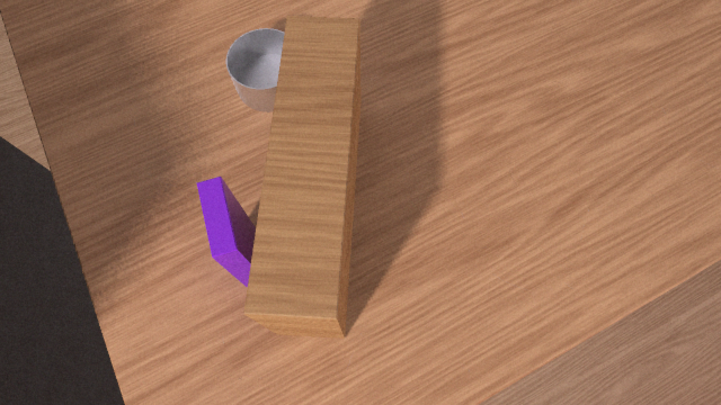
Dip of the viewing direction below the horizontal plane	69 deg
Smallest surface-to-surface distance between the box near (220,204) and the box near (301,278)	11 millimeters
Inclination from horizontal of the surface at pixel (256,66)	1 deg
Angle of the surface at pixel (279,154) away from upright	90 deg
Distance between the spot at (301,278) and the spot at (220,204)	78 millimeters
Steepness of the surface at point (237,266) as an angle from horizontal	90 deg
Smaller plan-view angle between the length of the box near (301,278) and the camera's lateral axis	87 deg
